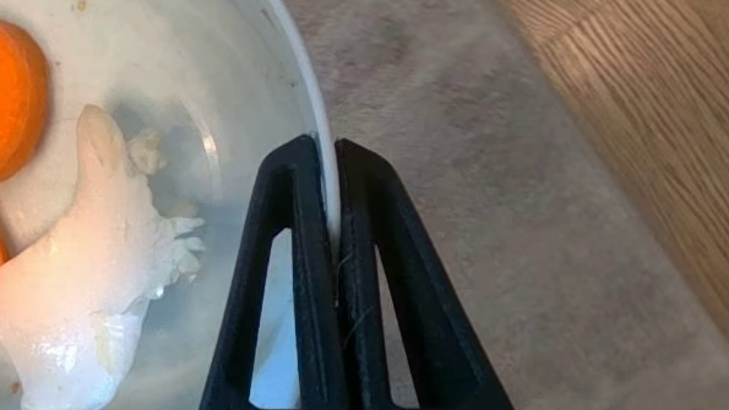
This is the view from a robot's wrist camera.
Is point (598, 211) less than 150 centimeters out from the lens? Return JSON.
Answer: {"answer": true}
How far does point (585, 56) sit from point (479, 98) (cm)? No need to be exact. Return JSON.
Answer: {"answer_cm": 10}
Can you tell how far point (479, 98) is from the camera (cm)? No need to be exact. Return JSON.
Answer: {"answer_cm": 75}
